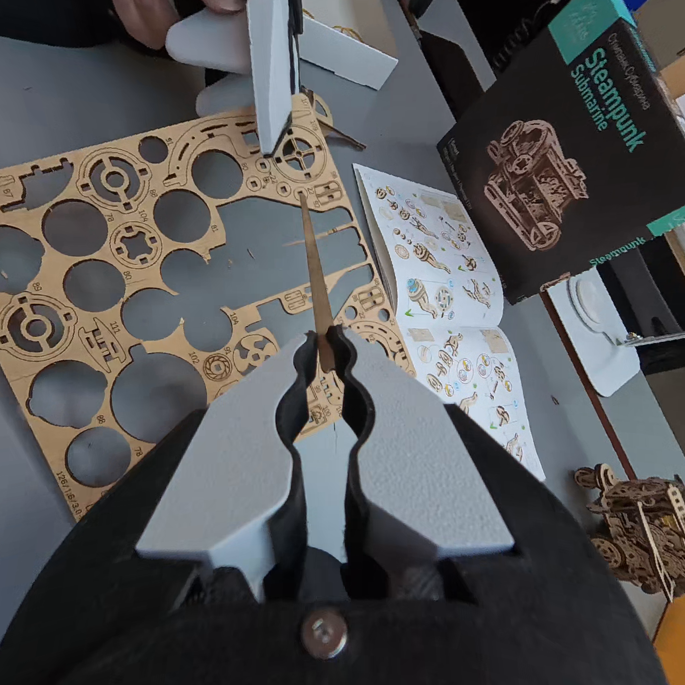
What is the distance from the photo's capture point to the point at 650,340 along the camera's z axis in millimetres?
475

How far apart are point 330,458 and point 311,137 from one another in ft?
0.604

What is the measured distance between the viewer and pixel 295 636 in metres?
0.047

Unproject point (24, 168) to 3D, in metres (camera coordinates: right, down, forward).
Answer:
(-0.135, -0.073, 0.162)

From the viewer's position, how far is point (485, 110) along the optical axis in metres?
0.398

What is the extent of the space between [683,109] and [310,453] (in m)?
0.445

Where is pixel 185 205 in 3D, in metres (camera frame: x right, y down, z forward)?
(-0.098, -0.084, 0.241)

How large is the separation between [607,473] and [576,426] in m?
0.069

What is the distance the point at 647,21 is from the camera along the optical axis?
3522 mm

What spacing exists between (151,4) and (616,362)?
1.923ft

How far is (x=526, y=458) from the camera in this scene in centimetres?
34.6

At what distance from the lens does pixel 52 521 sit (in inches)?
6.14

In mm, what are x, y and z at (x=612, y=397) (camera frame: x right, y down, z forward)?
(332, 71, 479)

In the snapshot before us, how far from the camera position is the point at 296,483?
0.246ft

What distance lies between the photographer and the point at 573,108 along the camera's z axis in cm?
34.0

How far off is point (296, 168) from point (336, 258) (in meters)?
0.049

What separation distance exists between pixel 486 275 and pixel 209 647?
38.5 cm

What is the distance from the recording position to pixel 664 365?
169.4 cm
